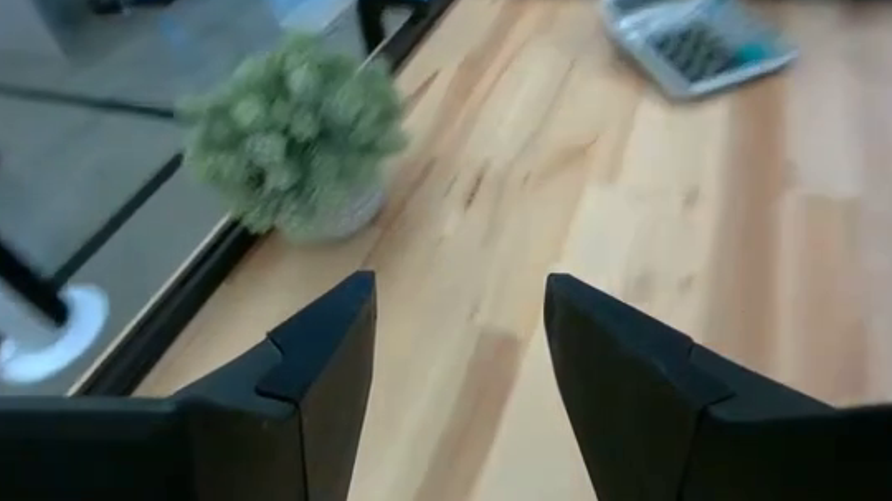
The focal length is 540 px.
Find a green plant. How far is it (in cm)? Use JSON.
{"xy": [296, 123], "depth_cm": 33.1}
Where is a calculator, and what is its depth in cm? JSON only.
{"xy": [699, 43], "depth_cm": 49.1}
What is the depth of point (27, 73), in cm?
306.5
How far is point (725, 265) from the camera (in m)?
0.34
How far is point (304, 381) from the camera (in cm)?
6.4
